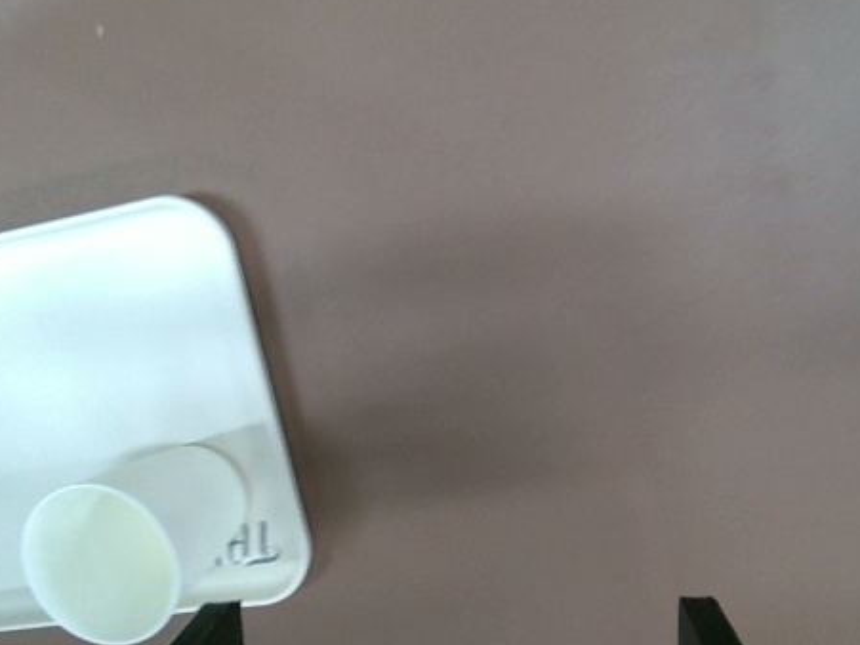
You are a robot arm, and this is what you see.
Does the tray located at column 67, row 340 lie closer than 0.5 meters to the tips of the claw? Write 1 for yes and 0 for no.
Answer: 1
